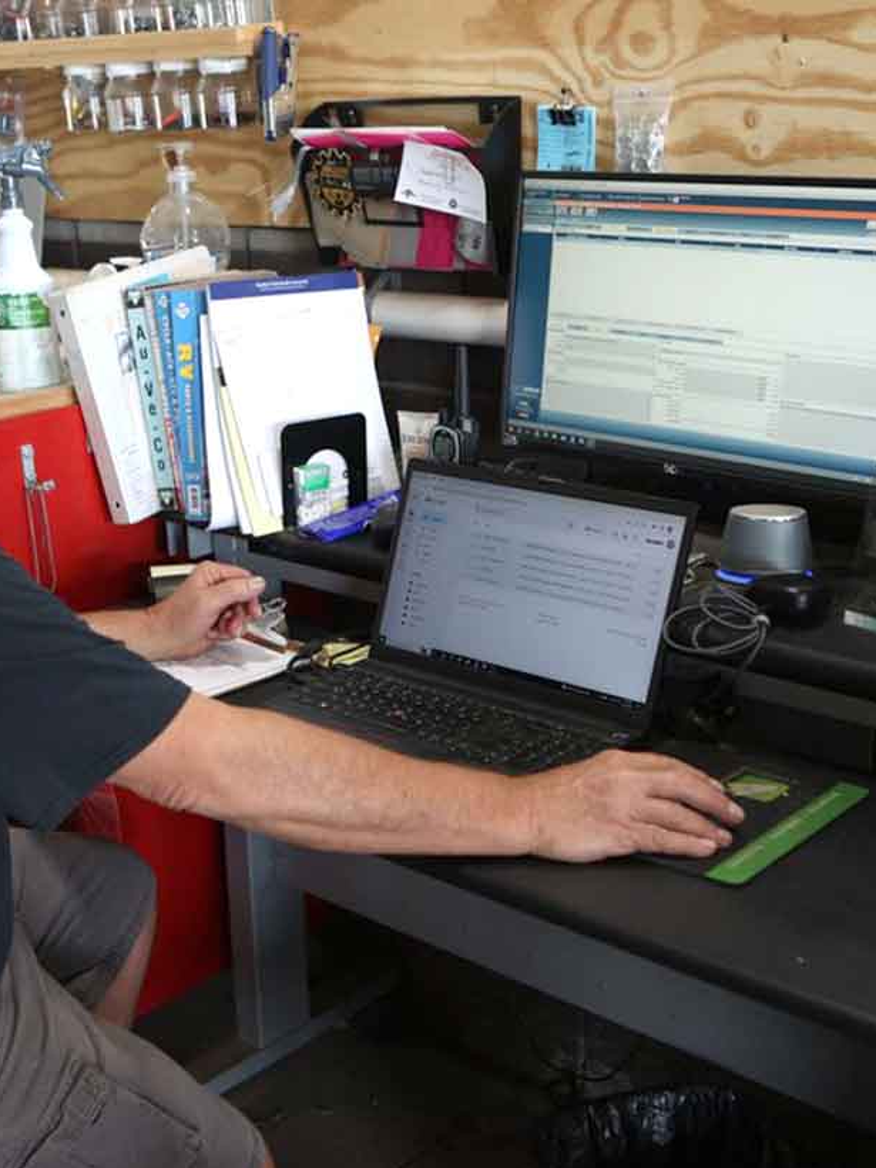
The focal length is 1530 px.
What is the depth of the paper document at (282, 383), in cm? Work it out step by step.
Edge pixels: (231, 281), (279, 532)
True size ≈ 34.5 cm
Apparent size = sqrt((279 - 231)^2 + (532 - 281)^2) = 256 px
Depth = focal length * true size / apparent size = 1530 * 34.5 / 256 = 206.2 cm
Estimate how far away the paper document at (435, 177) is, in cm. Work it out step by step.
Edge pixels: (399, 169), (486, 192)
True size ≈ 12.2 cm
Apparent size = sqrt((486 - 399)^2 + (192 - 169)^2) = 90 px
Depth = focal length * true size / apparent size = 1530 * 12.2 / 90 = 207.4 cm
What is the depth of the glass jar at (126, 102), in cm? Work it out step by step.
Edge pixels: (126, 63), (126, 133)
True size ≈ 11.6 cm
Apparent size = 133 - 63 = 70 px
Depth = focal length * true size / apparent size = 1530 * 11.6 / 70 = 253.5 cm
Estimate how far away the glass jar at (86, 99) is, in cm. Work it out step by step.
Edge pixels: (83, 65), (83, 133)
True size ≈ 11.6 cm
Apparent size = 133 - 65 = 68 px
Depth = focal length * true size / apparent size = 1530 * 11.6 / 68 = 261.0 cm
